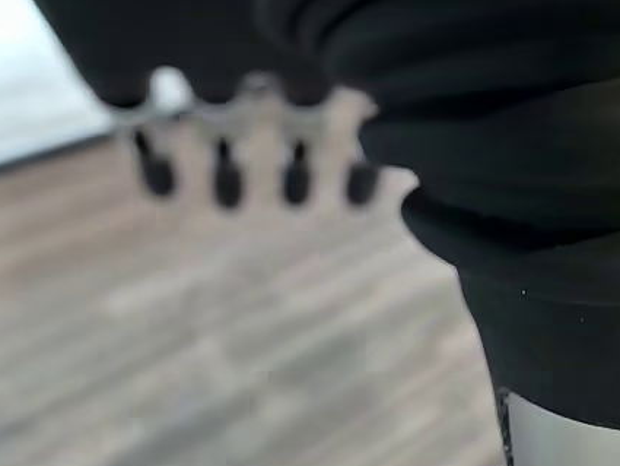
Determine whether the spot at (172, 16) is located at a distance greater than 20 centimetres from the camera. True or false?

false

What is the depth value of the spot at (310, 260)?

Looks like 73.5 centimetres.

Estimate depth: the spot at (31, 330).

Approximately 56.7 centimetres.

